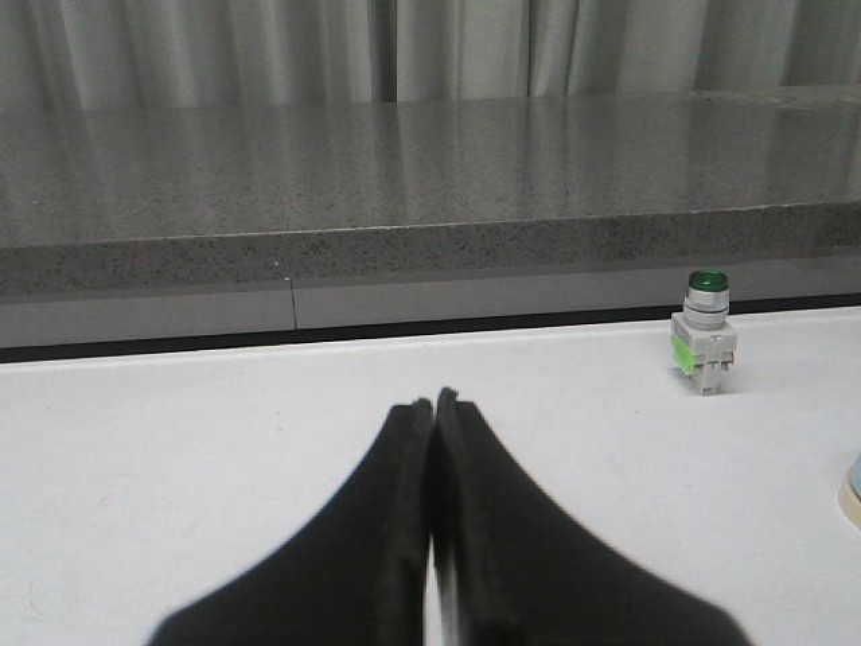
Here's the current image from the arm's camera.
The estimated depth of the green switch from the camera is 43 cm.
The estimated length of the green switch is 8 cm.
